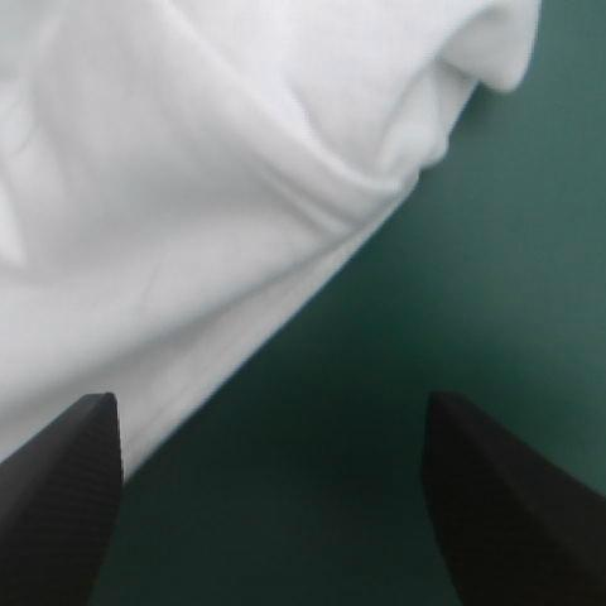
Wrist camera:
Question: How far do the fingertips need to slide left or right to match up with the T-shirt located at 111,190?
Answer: Left by 33 millimetres.

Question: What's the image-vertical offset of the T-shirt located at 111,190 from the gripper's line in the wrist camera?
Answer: Up by 43 millimetres.

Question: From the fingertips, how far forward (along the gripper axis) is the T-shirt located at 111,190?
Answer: 28 millimetres.

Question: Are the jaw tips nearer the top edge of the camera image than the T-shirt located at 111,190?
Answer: No.

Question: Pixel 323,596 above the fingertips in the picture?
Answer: No.

